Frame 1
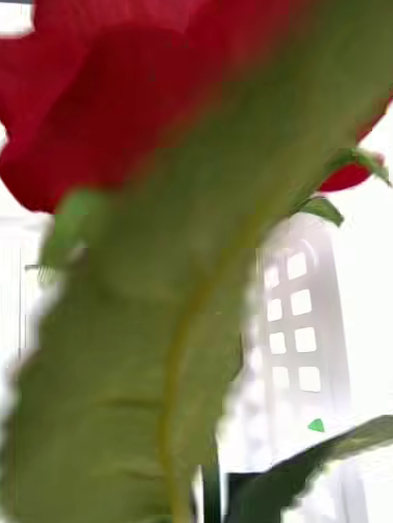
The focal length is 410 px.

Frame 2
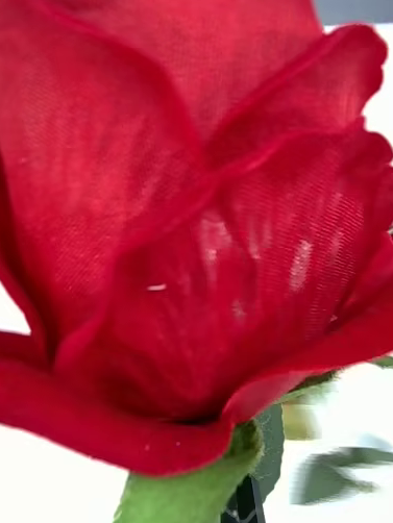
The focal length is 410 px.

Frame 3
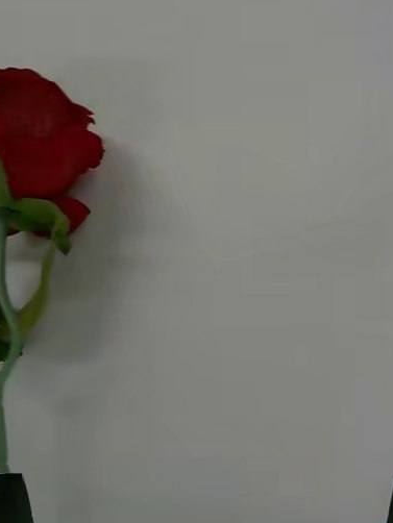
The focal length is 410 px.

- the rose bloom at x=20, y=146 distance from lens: 0.175 m.
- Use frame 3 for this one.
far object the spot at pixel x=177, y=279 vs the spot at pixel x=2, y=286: The spot at pixel x=177, y=279.
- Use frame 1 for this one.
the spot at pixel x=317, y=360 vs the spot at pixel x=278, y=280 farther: The spot at pixel x=278, y=280.
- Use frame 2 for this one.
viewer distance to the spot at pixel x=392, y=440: 0.288 m.
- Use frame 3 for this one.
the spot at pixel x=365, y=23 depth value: 0.231 m.
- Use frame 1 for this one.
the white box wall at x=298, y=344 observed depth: 0.276 m.
